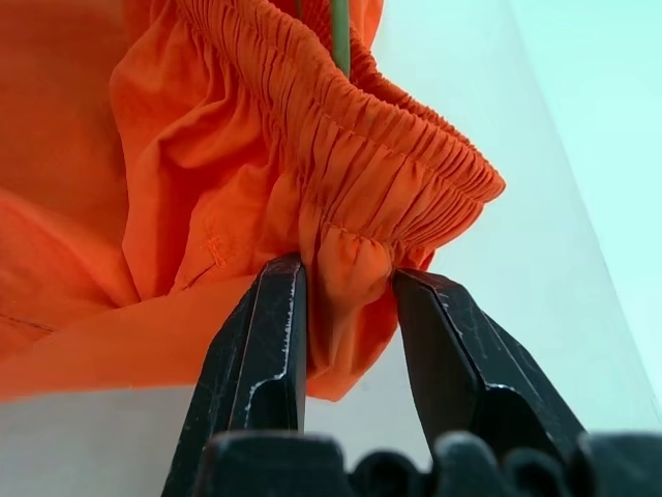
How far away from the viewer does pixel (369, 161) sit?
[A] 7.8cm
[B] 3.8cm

[A] 7.8cm

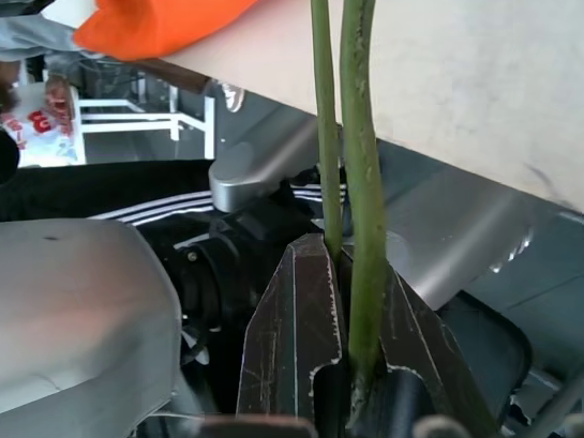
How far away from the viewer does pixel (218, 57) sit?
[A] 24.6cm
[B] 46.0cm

[A] 24.6cm

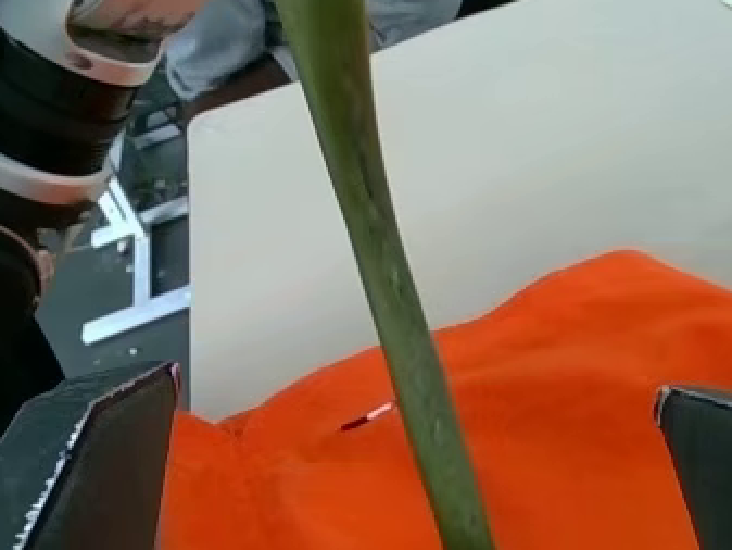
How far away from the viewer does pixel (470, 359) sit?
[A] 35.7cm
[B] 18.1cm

[A] 35.7cm

